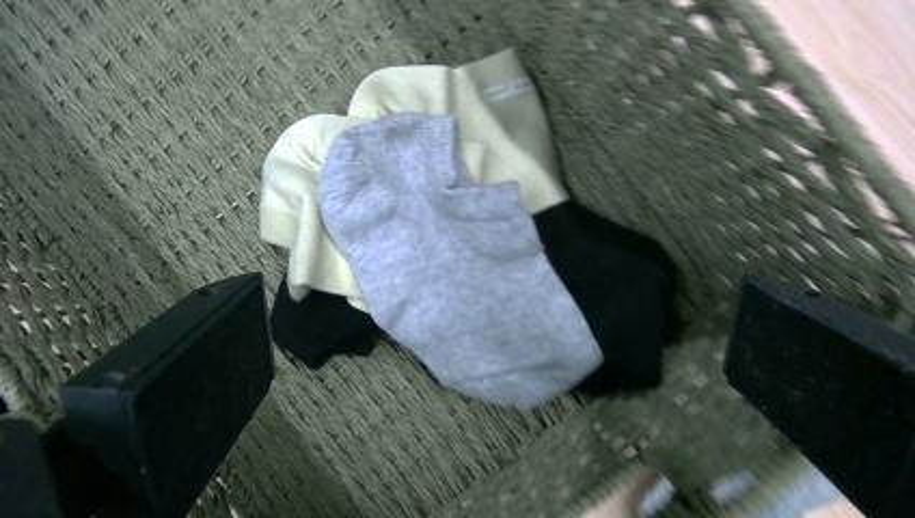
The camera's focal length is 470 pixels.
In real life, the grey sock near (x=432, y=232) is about 5.2 inches long.
